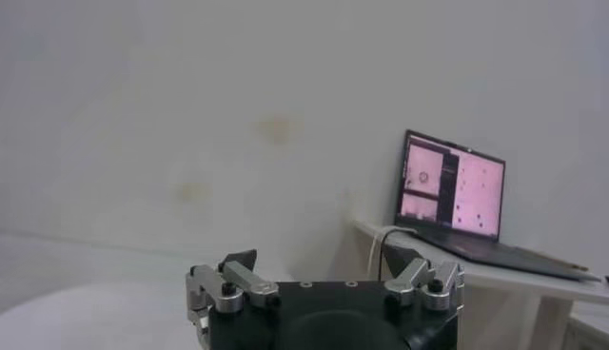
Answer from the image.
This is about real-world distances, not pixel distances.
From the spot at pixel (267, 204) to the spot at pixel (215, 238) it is 13.9 cm.
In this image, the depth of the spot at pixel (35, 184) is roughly 59.0 cm.
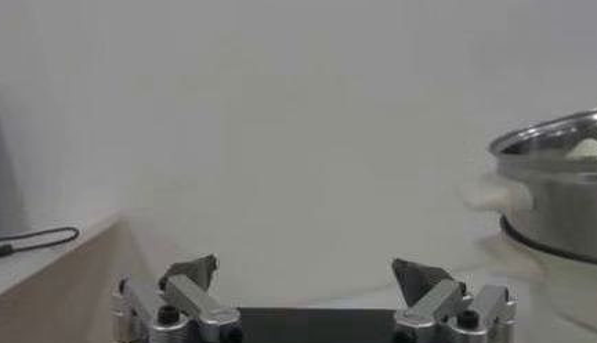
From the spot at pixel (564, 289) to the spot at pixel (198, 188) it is 49.9 cm.
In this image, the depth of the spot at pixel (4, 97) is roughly 68.8 cm.
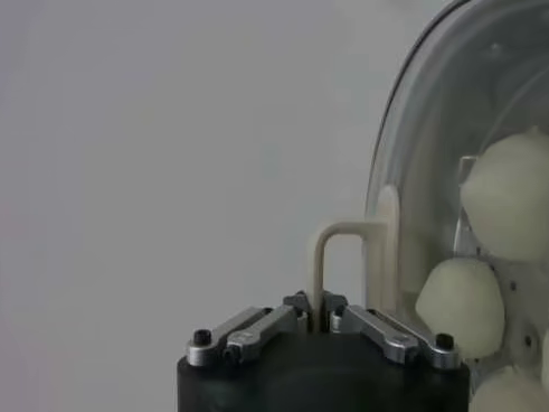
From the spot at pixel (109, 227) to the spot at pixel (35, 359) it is 19.7 cm.
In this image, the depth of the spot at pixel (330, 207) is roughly 48.8 cm.
